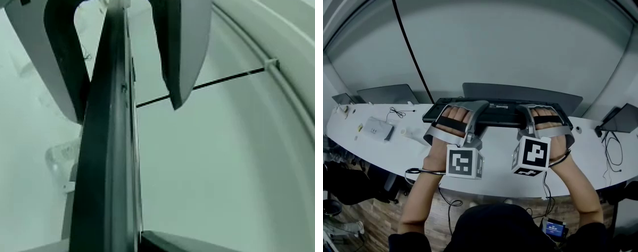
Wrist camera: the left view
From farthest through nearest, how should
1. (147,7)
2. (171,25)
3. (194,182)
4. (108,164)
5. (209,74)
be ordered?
(147,7) > (209,74) > (194,182) > (171,25) > (108,164)

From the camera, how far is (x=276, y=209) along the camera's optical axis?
56.7 centimetres

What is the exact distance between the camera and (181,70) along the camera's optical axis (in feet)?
0.334

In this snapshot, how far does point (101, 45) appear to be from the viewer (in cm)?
11.9

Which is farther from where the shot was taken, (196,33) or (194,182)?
(194,182)

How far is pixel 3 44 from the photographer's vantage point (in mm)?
428

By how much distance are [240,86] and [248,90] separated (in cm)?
4.8

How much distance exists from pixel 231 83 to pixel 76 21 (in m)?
0.963

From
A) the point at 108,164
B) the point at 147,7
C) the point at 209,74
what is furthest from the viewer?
the point at 147,7

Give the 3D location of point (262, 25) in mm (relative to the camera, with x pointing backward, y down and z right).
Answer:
(-983, -643, 683)

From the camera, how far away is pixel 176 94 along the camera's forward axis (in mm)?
110

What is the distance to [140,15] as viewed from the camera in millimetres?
1882

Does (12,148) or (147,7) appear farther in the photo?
(147,7)

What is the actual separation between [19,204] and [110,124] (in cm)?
53.6

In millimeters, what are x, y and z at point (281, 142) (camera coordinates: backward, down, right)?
(-710, 61, 558)

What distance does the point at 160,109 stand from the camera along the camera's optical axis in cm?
100.4

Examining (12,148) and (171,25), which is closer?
(171,25)

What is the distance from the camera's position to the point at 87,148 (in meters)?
0.072

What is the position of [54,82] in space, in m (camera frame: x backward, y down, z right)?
(-0.096, -0.030, -0.065)

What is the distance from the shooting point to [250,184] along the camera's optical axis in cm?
65.5

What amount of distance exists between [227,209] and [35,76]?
0.914m

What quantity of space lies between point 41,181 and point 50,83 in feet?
1.756

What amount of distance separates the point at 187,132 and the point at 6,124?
770 millimetres
